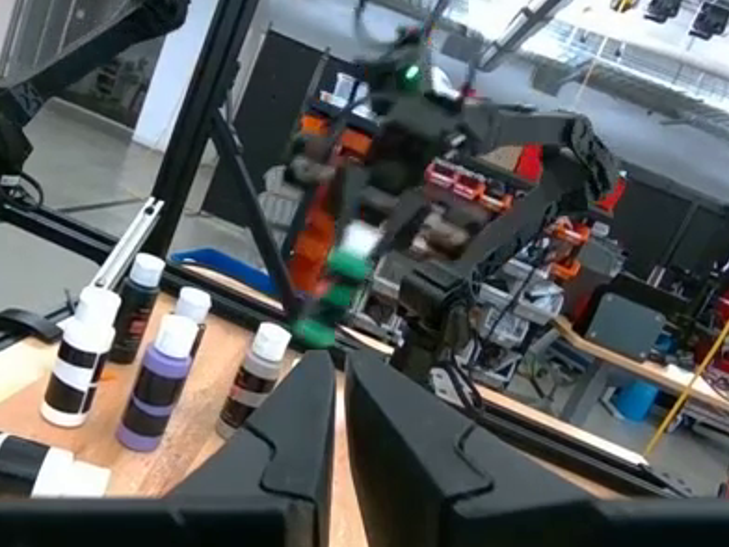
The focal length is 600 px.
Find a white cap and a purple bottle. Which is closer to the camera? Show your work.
White cap: pixel (149, 265), depth ≈ 53.0 cm
Purple bottle: pixel (166, 367), depth ≈ 41.8 cm
Comparison: 41.8 < 53.0
Answer: purple bottle
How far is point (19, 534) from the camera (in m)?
0.035
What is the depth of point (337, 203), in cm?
53.5
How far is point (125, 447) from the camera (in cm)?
43.3
